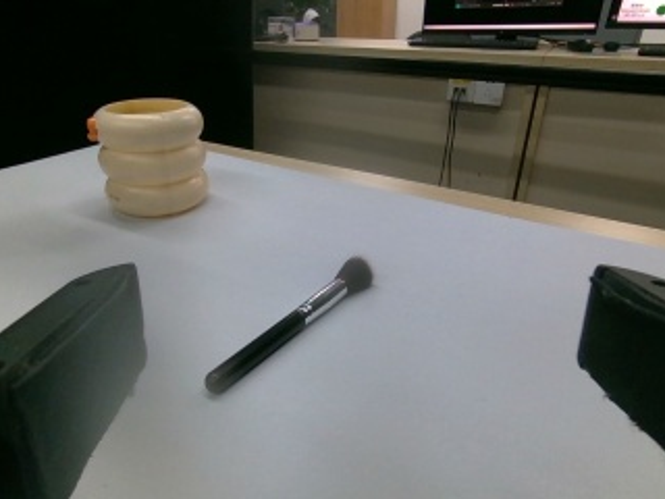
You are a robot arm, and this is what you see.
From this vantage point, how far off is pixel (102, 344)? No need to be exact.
I'd estimate 3 inches.
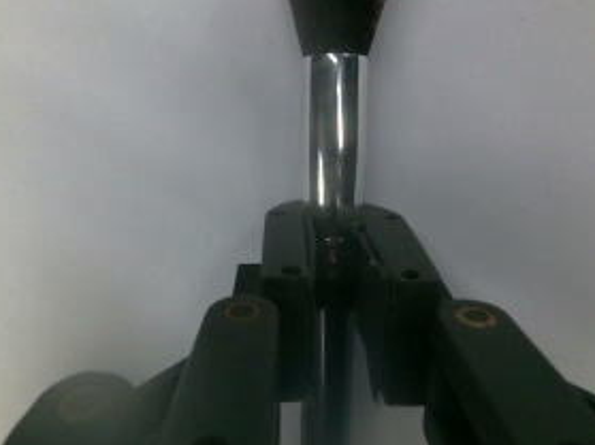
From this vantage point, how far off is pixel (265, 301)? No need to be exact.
I'd estimate 3 inches.
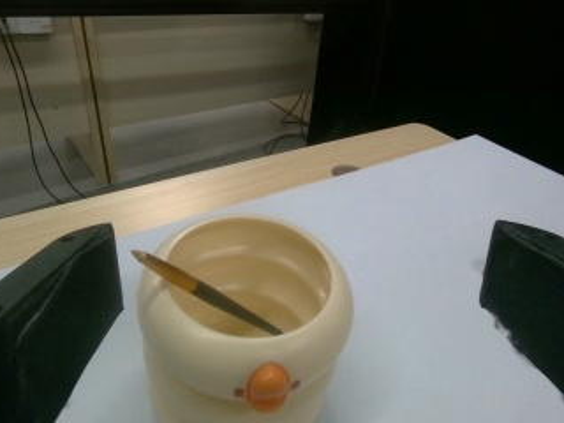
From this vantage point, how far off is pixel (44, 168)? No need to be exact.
I'd estimate 52 inches.
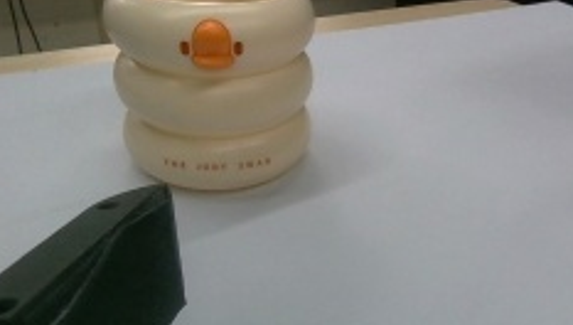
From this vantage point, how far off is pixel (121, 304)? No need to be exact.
I'd estimate 3 inches.
